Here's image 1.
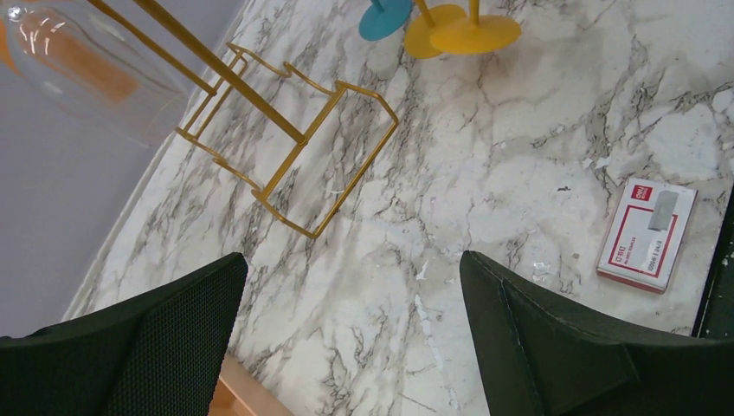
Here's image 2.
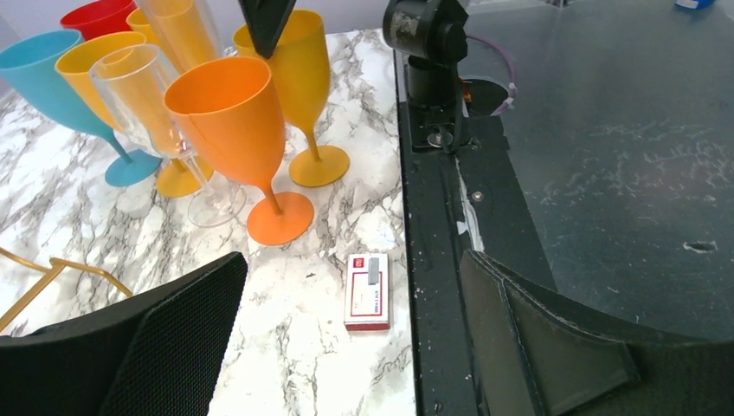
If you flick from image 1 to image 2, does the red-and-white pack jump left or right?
left
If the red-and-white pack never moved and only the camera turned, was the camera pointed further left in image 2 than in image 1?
no
